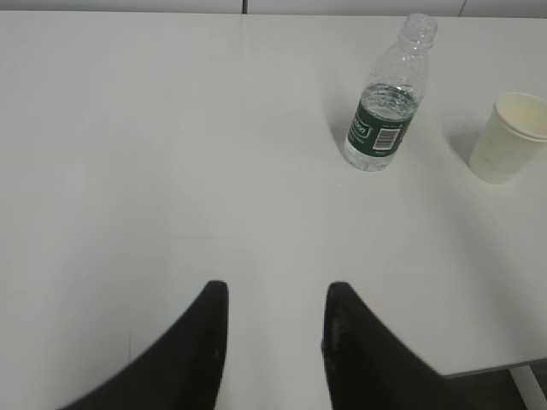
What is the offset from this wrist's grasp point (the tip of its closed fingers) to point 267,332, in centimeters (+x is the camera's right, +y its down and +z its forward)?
(-0.9, 8.6, 23.8)

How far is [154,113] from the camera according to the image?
0.523 m

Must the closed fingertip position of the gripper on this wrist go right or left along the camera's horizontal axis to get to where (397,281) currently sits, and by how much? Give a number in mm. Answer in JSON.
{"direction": "right", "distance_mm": 113}

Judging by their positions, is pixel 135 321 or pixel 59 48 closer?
pixel 135 321

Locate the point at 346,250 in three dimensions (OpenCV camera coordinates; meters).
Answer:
(0.070, 0.057, 0.418)

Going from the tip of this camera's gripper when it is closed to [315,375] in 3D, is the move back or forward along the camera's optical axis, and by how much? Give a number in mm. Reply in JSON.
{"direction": "forward", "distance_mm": 219}

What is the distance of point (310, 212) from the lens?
0.445 metres

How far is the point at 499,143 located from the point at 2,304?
0.498 metres

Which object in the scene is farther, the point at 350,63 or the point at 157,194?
the point at 350,63

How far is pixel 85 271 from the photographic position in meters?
0.379

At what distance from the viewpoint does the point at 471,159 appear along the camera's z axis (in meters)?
0.508

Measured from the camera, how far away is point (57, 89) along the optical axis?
0.535m

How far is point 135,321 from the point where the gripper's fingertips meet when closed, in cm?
27.3

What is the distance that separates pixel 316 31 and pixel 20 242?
52.4 centimetres

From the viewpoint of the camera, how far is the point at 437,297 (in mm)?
393

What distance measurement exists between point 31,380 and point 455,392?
344 mm

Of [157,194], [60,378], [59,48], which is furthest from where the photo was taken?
[59,48]

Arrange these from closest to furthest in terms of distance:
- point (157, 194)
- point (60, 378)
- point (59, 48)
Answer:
point (60, 378) < point (157, 194) < point (59, 48)

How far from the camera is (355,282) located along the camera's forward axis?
15.56 inches

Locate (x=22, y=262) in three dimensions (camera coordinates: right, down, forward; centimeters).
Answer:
(-22.7, 6.2, 37.8)

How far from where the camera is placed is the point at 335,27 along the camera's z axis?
699mm

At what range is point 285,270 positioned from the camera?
397 millimetres

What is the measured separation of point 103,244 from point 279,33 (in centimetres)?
44.2

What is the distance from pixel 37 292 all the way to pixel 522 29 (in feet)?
2.747

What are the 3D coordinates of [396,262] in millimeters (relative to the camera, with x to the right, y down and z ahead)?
(118, 68, 413)

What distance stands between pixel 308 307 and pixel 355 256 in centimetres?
7.4

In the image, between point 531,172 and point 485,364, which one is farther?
point 531,172
